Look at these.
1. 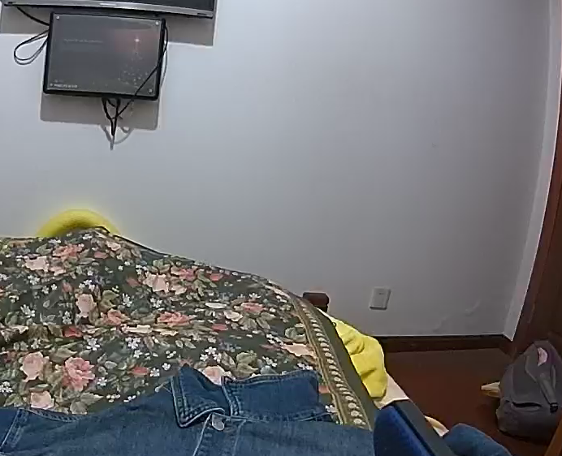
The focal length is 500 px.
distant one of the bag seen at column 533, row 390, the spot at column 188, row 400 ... the bag seen at column 533, row 390
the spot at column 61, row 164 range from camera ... 1.65 m
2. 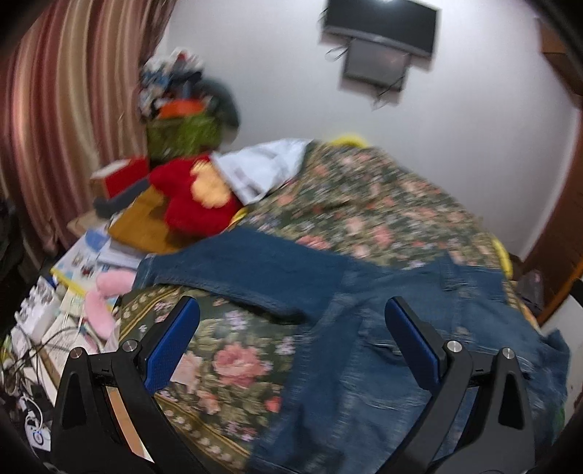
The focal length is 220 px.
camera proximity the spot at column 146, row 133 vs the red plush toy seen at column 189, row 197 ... the red plush toy seen at column 189, row 197
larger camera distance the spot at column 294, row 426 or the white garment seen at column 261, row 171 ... the white garment seen at column 261, row 171
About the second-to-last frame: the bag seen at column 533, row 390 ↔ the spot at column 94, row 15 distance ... 2.05 m
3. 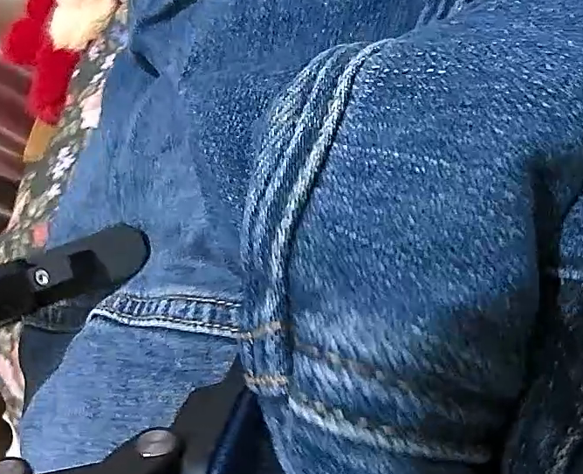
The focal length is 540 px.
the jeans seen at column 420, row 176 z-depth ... 0.06 m
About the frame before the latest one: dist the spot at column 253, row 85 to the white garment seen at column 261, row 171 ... 1.16 m
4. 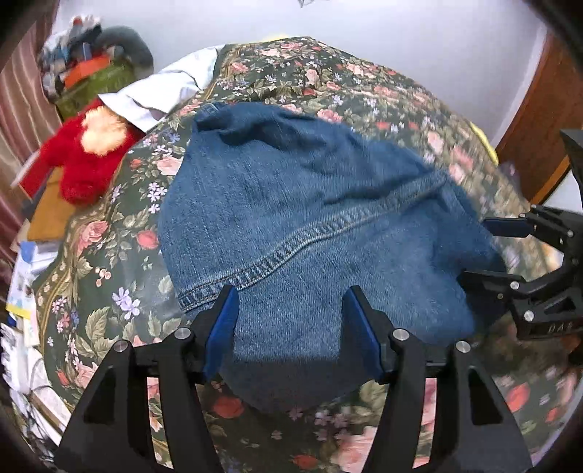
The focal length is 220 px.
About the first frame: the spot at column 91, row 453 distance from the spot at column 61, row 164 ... 1.39 m
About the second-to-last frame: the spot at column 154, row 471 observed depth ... 0.08 m
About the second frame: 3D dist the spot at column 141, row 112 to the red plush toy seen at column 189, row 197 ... 1.31 m
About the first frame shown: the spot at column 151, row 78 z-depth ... 1.61 m
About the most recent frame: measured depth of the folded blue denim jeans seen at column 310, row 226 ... 0.14 m
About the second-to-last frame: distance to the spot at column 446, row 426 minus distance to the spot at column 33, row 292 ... -0.11 m
